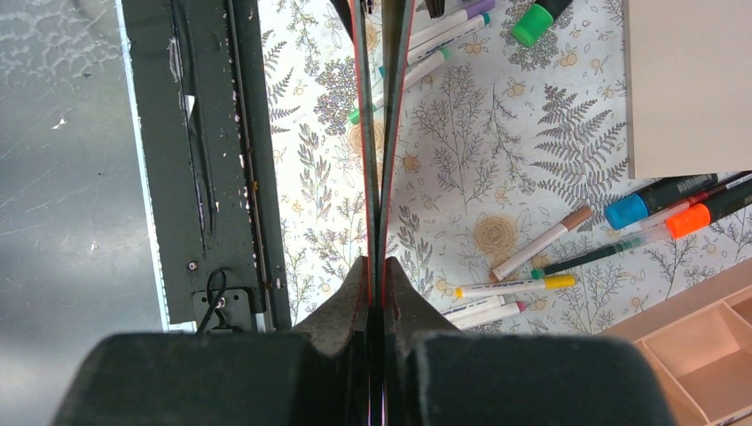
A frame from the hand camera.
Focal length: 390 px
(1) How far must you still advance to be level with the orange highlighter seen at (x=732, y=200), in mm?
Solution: Roughly 167 millimetres
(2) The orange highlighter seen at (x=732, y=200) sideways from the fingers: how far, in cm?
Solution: 34.1 centimetres to the right
